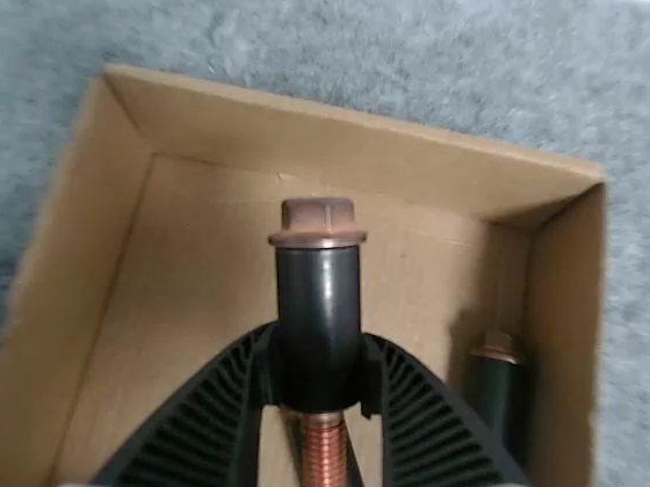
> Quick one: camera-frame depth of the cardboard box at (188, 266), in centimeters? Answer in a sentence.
In this image, the depth of the cardboard box at (188, 266) is roughly 19.3 centimeters.
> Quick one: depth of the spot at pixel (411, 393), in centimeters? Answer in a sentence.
In this image, the depth of the spot at pixel (411, 393) is roughly 9.9 centimeters.
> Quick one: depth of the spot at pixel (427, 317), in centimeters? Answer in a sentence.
In this image, the depth of the spot at pixel (427, 317) is roughly 18.9 centimeters.
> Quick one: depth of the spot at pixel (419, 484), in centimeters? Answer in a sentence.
In this image, the depth of the spot at pixel (419, 484) is roughly 7.9 centimeters.
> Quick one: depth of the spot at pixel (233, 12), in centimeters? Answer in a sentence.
In this image, the depth of the spot at pixel (233, 12) is roughly 22.7 centimeters.
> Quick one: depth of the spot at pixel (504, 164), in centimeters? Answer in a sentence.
In this image, the depth of the spot at pixel (504, 164) is roughly 15.4 centimeters.
